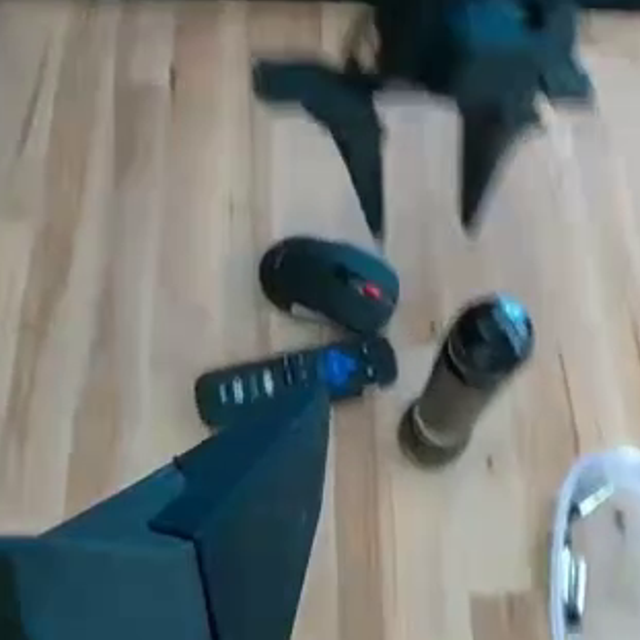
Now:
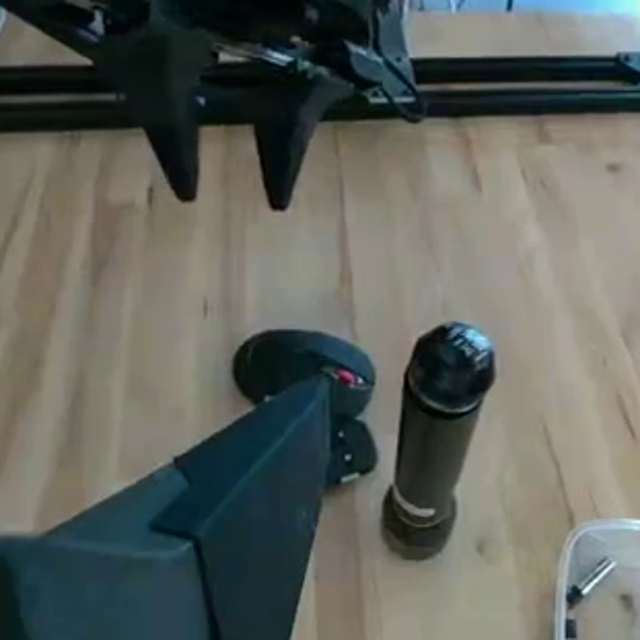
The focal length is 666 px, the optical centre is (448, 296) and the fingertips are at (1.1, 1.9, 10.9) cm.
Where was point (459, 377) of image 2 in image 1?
[496, 354]
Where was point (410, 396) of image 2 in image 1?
[446, 363]
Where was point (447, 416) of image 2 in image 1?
[478, 386]
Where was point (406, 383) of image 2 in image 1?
[444, 352]
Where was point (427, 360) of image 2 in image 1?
[467, 334]
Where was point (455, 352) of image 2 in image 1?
[495, 331]
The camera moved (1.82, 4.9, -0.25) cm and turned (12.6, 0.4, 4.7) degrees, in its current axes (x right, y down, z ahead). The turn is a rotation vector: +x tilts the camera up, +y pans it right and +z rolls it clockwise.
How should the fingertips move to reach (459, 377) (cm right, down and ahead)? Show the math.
Match in image 1: (496, 354)
Lens distortion: small
With the camera's turn undone = (496, 354) rotated by (-12.6, -0.4, -4.7) degrees = (504, 503)
Parallax in y = 503 - 377 = 126 px
Pixels from centre = 503 - 296 = 207 px
Depth = (focal length * move down - pixels from centre * move ahead) / parallax = (666 * 4.9 - 207 * (-0.25)) / 126 = (3263.4 - (-51.75)) / 126 = 3315.15 / 126 = 26.3 cm
Right of the camera = (x - centre x) * depth / focal length = (459 - 448) * 26.3 / 666 = 0.4 cm
Down from the camera = (y - centre y) * depth / focal length = (377 - 296) * 26.3 / 666 = 3.2 cm
Offset = (right, down, depth) - fingertips = (0.4, 3.2, 26.3) - (1.1, 1.9, 10.9) = (-0.7, 1.3, 15.4) cm
Between the fingers? no
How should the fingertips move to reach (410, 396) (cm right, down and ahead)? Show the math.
Match in image 1: (446, 363)
Lens distortion: small
With the camera's turn undone = (446, 363) rotated by (-12.6, -0.4, -4.7) degrees = (453, 517)
Parallax in y = 517 - 396 = 121 px
Pixels from centre = 517 - 296 = 221 px
Depth = (focal length * move down - pixels from centre * move ahead) / parallax = (666 * 4.9 - 221 * (-0.25)) / 121 = (3263.4 - (-55.25)) / 121 = 3318.65 / 121 = 27.4 cm
Right of the camera = (x - centre x) * depth / focal length = (410 - 448) * 27.4 / 666 = -1.6 cm
Down from the camera = (y - centre y) * depth / focal length = (396 - 296) * 27.4 / 666 = 4.1 cm
Offset = (right, down, depth) - fingertips = (-1.6, 4.1, 27.4) - (1.1, 1.9, 10.9) = (-2.7, 2.2, 16.5) cm
Between the fingers? no
